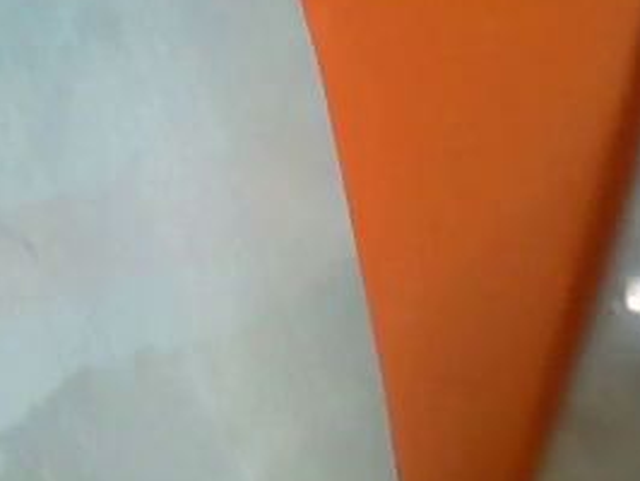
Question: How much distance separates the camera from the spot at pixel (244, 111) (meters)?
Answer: About 0.089 meters

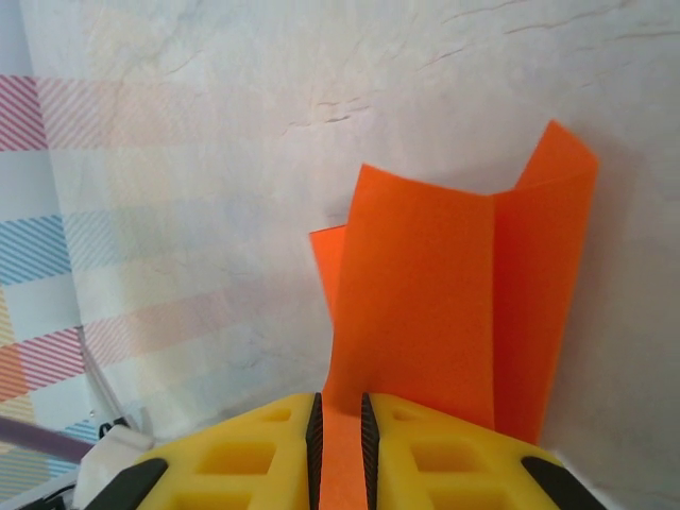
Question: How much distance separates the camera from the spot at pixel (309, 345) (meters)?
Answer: About 0.150 meters

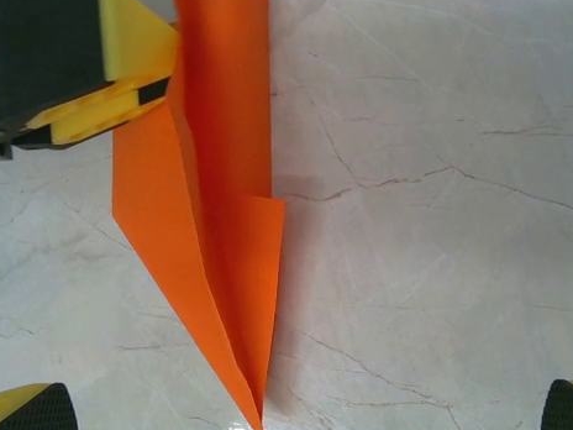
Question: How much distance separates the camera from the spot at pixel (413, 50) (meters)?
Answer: About 0.186 meters

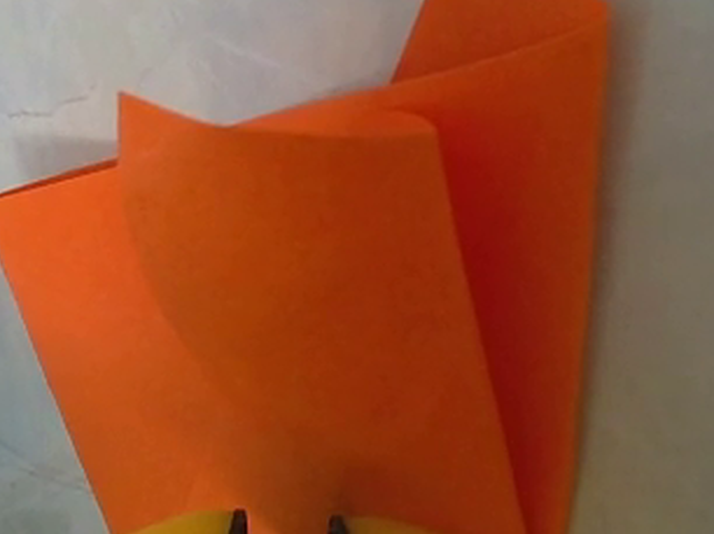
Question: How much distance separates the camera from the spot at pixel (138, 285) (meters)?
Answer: About 0.096 meters

